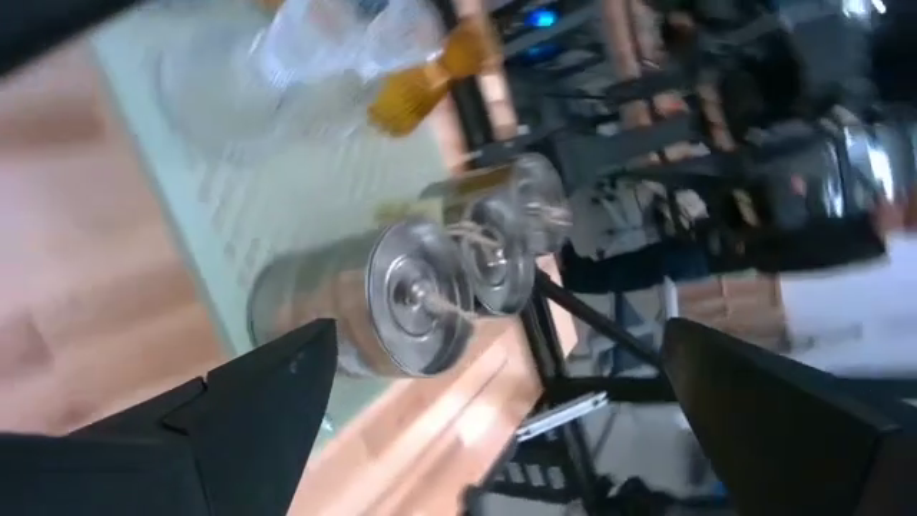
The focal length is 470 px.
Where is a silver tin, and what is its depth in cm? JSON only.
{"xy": [358, 281], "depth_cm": 21.5}
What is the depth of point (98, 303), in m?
0.32
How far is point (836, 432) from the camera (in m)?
0.06
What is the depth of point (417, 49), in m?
0.27
